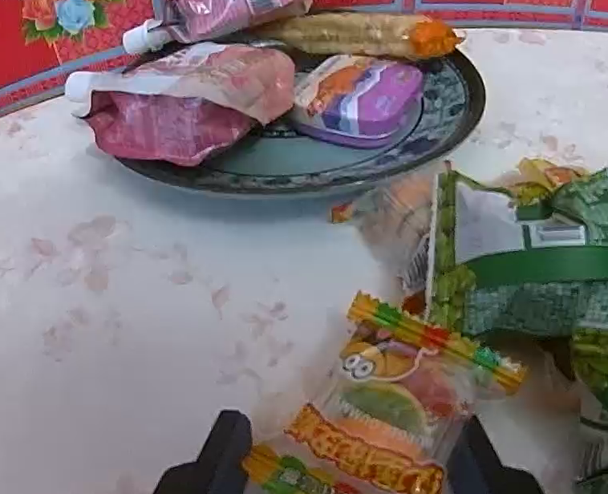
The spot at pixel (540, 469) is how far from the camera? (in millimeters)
roughly 110mm

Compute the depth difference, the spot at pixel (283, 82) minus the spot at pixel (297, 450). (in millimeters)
roughly 92mm

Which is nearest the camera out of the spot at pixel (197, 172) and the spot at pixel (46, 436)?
the spot at pixel (46, 436)

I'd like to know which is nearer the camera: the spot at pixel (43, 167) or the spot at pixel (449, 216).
the spot at pixel (449, 216)

